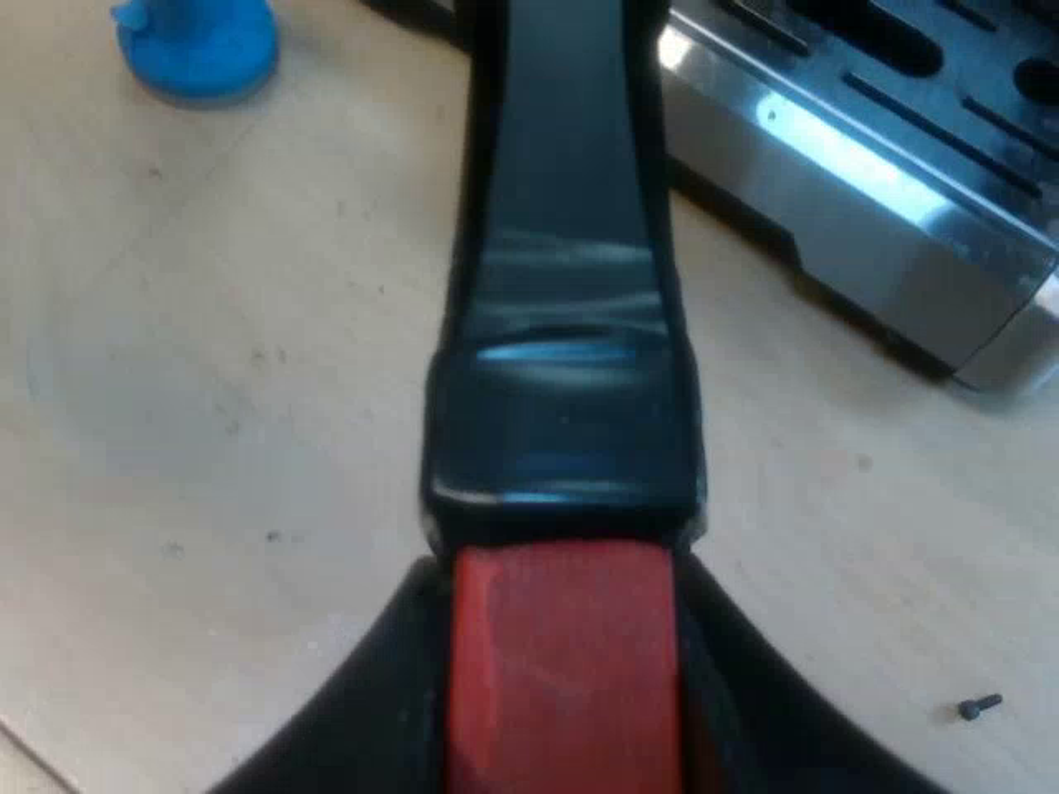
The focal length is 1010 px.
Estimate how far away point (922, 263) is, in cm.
29.9
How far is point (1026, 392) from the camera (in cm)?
31.3
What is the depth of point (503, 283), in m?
0.106
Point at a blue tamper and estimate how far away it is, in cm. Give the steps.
Pixel: (196, 42)
Endpoints: (121, 52), (278, 52)
Apparent size = 278 - 121 = 157 px
Real size ≈ 5.1 cm
Depth = focal length * real size / apparent size = 1010 * 5.1 / 157 = 32.8 cm
